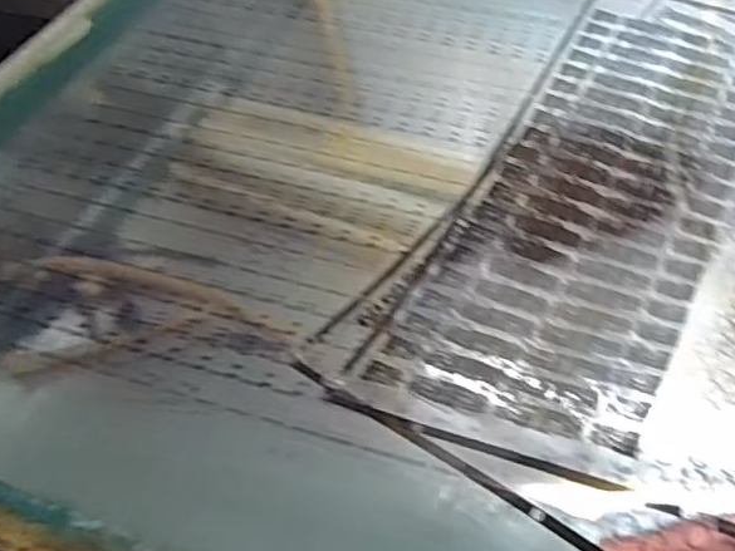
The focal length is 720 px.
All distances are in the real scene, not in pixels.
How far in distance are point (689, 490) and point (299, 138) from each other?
0.327 metres

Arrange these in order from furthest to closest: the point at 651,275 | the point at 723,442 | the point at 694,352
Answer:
the point at 651,275 → the point at 694,352 → the point at 723,442

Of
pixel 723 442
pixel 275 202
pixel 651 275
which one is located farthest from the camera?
pixel 275 202

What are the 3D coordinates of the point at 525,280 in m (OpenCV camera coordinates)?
(0.087, 0.003, 0.391)

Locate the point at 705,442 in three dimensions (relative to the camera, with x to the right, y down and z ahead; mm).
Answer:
(138, 69, 284)

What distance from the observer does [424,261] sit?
41.5cm

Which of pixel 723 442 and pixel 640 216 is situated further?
pixel 640 216

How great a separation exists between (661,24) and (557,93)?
0.114m

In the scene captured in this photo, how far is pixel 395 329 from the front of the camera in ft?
1.267

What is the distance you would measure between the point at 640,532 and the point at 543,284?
0.146 meters

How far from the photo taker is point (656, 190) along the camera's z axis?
41.4 cm

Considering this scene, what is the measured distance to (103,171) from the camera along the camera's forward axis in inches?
19.81

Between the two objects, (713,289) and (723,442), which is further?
(713,289)

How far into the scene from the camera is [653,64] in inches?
18.68

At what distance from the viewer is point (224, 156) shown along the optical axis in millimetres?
487

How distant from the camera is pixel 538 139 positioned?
0.453 m

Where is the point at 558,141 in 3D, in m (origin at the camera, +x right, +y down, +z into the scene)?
(0.123, -0.086, 0.448)

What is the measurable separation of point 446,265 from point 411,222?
0.039 m

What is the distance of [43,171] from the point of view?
19.80 inches

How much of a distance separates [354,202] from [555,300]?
0.143 m

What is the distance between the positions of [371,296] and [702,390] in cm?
18.0

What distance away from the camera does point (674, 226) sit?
394 mm
